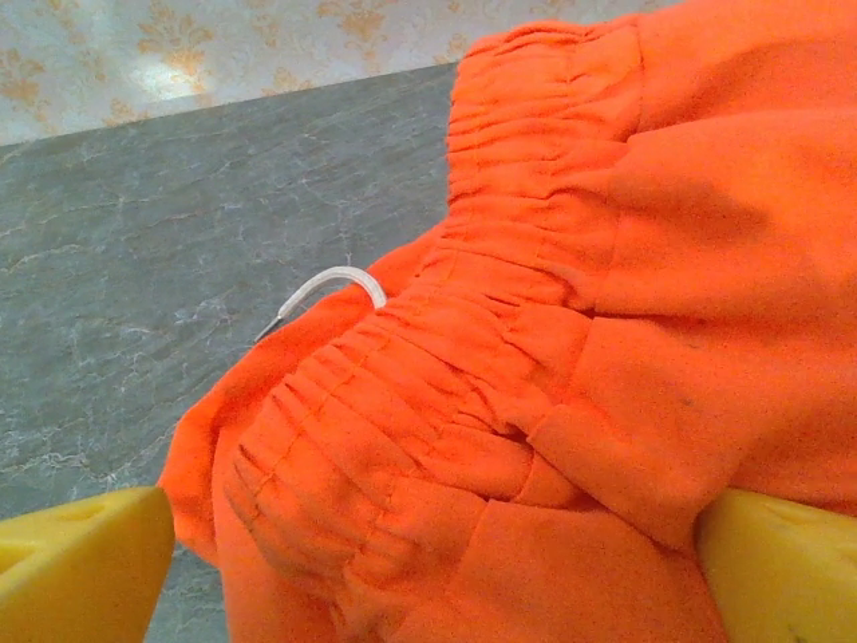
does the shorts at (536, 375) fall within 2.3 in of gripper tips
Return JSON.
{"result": true}
